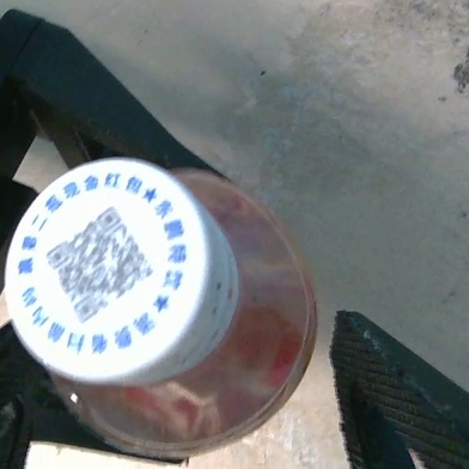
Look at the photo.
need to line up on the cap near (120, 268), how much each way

9 mm to the left; 33 mm up

